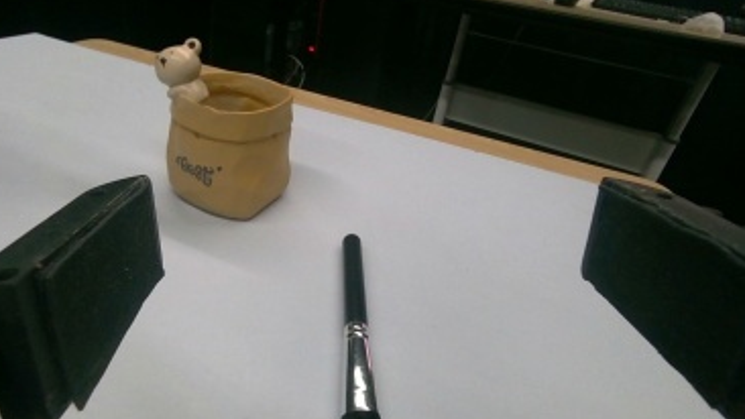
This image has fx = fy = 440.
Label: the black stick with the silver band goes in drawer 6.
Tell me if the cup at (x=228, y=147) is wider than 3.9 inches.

No

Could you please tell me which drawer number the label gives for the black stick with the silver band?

The label says it goes in drawer 6.

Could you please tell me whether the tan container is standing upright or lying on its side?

The tan container is standing upright.

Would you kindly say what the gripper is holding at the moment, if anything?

Nothing

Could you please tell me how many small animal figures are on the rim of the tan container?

One

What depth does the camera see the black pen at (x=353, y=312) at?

That's 8.6 inches.

